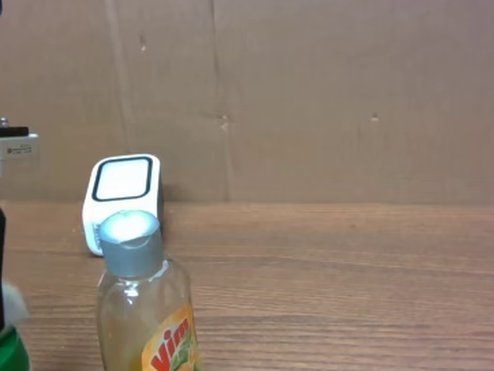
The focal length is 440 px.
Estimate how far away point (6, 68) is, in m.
0.652
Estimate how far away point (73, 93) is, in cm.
63.9
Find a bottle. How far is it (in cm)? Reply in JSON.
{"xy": [149, 351], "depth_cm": 22.8}
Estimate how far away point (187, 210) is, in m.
0.637
